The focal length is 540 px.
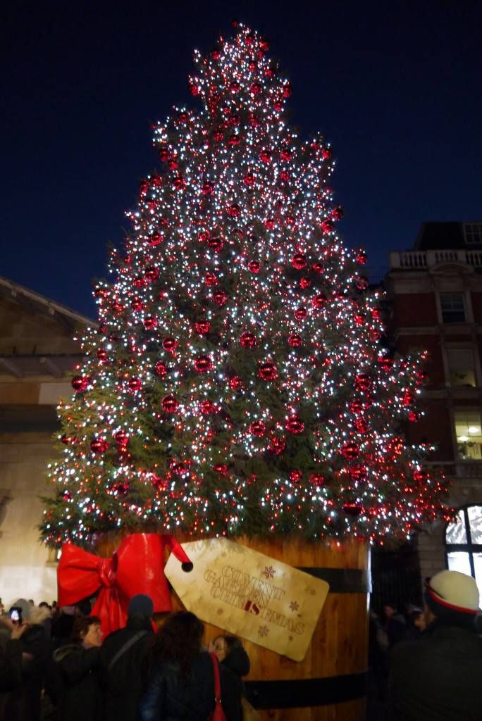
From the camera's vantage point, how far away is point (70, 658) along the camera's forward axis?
3.95 metres

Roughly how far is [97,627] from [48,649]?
818 mm

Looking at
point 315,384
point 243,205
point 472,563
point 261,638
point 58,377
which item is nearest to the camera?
point 261,638

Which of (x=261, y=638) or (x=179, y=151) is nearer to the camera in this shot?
(x=261, y=638)

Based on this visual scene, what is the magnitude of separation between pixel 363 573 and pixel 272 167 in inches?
265

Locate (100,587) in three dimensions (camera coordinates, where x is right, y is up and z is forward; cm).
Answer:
(-147, -238, 570)

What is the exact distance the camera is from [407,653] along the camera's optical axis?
95.1 inches

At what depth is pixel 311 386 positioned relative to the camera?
22.6ft

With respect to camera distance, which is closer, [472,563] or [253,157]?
[253,157]

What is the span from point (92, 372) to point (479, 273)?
75.6ft

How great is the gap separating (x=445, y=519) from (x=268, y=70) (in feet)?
29.2

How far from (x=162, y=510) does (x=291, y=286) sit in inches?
153

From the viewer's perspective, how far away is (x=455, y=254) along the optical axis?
2669 cm

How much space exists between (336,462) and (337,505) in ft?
2.10

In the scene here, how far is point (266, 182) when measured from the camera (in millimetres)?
9227

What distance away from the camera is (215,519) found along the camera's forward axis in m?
5.77

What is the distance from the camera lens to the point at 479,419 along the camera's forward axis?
23.7 m

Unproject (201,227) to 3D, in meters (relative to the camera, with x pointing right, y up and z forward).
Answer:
(-0.63, 2.09, 8.56)

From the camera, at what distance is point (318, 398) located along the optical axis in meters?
6.99

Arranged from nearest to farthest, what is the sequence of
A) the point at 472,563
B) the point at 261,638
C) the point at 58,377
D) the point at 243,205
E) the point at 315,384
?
the point at 261,638 → the point at 315,384 → the point at 243,205 → the point at 58,377 → the point at 472,563

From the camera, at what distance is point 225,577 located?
5508 mm

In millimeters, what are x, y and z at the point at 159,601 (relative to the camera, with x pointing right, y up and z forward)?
(-805, -2387, 5379)

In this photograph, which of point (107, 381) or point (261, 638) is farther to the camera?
point (107, 381)
